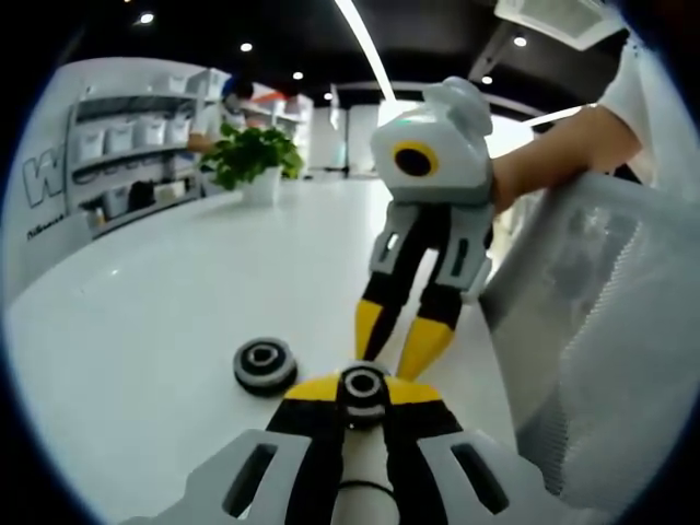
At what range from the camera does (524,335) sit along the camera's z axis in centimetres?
16.8

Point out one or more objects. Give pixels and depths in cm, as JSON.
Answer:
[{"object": "wheel", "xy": [363, 384], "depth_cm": 11.9}]

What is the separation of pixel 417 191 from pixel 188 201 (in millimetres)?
2756

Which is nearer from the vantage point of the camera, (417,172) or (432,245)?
(417,172)

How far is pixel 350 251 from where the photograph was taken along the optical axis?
1.168 feet

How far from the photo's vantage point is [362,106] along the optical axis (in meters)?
4.465

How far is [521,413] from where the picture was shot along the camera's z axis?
110 mm

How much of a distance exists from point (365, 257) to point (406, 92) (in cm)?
551.2

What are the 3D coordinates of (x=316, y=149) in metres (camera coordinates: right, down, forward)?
(-0.909, -2.713, 4.747)

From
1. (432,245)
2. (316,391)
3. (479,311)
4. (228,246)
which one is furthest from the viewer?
(228,246)

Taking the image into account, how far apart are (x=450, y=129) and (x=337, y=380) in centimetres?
14.1

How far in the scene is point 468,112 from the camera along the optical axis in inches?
3.98

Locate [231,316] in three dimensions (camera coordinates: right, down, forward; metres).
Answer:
(-0.120, 0.046, 0.197)

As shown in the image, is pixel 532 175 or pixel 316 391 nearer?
pixel 316 391

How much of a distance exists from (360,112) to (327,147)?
1.186 meters

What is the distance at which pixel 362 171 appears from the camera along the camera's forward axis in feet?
16.137

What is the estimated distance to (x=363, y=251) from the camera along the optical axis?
35.8 centimetres

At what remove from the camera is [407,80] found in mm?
3303
